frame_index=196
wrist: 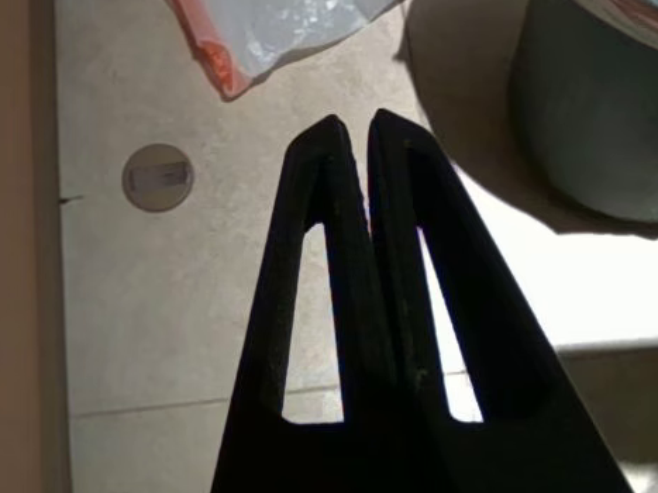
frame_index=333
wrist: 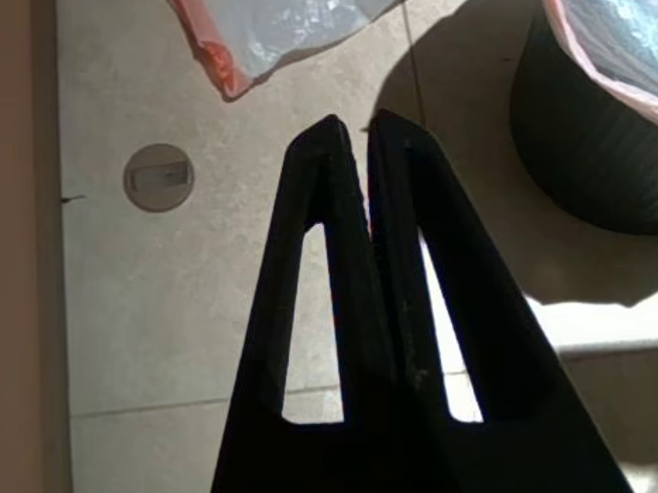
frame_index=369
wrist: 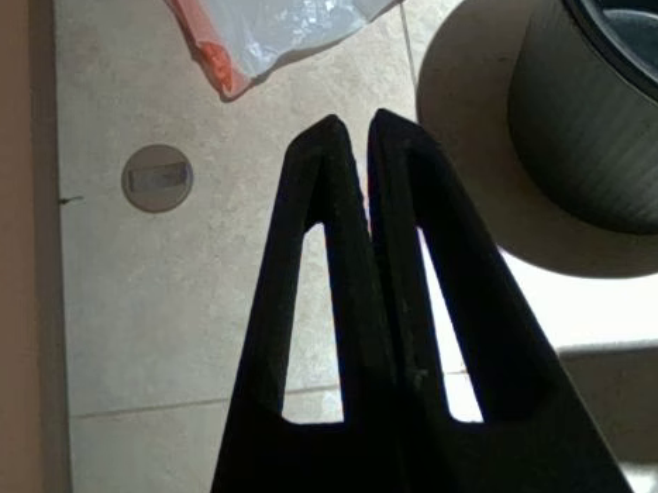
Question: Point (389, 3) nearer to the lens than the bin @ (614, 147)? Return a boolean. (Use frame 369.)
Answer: false

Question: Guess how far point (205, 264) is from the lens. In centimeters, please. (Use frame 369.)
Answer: 76.0 centimetres

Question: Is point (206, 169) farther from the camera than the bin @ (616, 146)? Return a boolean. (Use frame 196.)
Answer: true

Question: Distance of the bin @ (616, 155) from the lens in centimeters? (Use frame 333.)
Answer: 61.9 centimetres

